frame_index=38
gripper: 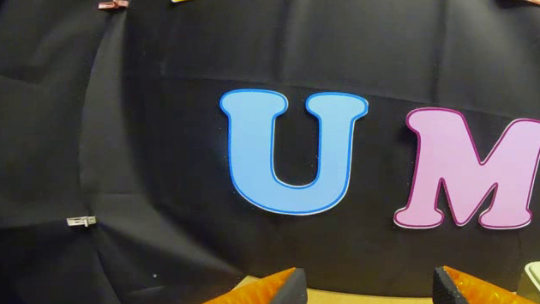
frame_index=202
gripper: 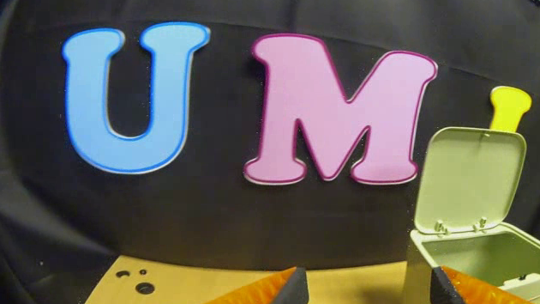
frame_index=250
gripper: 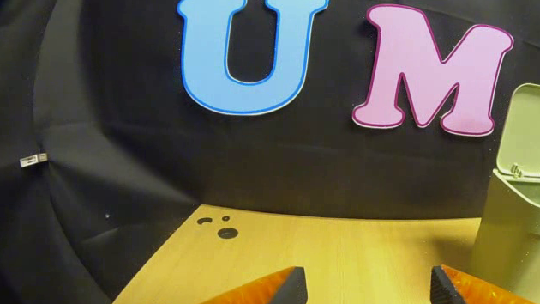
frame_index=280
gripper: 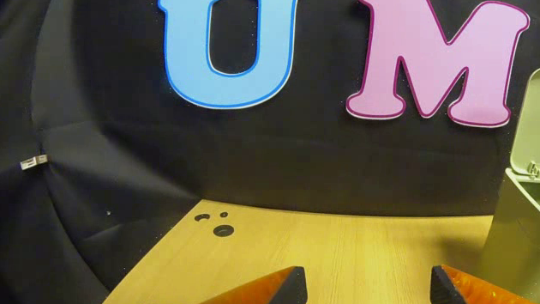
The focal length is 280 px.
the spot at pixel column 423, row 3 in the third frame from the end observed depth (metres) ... 0.43
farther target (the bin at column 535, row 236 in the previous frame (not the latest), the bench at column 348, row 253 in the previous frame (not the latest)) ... bench
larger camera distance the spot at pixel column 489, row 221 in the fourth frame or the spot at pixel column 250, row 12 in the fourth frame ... spot at pixel column 489, row 221 in the fourth frame
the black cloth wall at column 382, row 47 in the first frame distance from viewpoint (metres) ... 0.50
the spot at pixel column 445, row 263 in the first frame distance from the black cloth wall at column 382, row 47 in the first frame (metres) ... 0.61
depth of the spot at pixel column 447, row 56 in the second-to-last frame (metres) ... 0.46
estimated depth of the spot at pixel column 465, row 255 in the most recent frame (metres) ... 0.45
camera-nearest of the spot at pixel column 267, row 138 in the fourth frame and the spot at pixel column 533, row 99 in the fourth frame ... spot at pixel column 533, row 99 in the fourth frame
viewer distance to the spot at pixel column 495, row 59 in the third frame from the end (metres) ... 0.45
